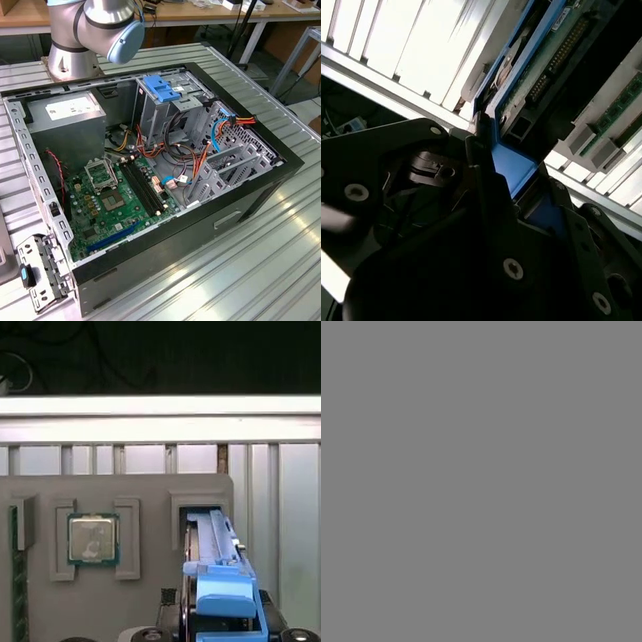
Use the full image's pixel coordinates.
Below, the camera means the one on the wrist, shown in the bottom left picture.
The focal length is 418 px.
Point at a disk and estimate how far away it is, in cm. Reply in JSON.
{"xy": [215, 551], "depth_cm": 17.4}
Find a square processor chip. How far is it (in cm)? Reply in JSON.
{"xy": [92, 539], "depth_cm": 30.0}
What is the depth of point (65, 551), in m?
0.301
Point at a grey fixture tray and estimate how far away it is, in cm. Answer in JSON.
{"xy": [143, 494], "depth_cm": 31.3}
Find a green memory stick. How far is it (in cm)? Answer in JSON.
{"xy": [19, 583], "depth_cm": 29.7}
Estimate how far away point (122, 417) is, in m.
0.321
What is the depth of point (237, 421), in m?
0.325
